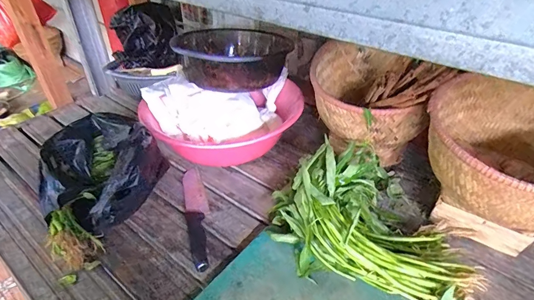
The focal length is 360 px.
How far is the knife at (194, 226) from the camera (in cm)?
66.9
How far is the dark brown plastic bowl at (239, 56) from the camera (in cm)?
87.2
